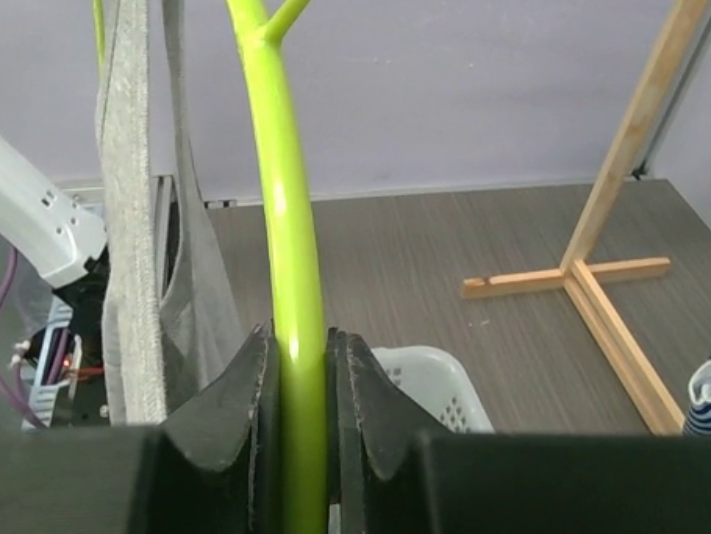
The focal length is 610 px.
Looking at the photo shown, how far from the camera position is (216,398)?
9.5cm

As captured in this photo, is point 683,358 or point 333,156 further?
point 333,156

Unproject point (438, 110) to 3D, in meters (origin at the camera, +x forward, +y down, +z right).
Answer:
(0.877, -0.223, 0.117)

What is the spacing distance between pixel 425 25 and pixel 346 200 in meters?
0.252

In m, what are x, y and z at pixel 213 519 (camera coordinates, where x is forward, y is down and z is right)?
(0.047, 0.020, -0.011)

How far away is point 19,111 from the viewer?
2.529 ft

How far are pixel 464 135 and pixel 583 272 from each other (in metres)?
0.291

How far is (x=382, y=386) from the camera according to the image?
102mm

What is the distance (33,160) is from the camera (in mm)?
821

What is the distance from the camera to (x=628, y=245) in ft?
2.729

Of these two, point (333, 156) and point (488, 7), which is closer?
point (488, 7)

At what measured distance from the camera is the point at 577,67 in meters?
0.865

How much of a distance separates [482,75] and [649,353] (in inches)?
16.52

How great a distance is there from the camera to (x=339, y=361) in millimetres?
117

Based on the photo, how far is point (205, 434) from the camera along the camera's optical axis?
0.263ft

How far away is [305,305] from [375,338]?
1.885 ft

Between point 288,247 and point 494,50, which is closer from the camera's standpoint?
point 288,247
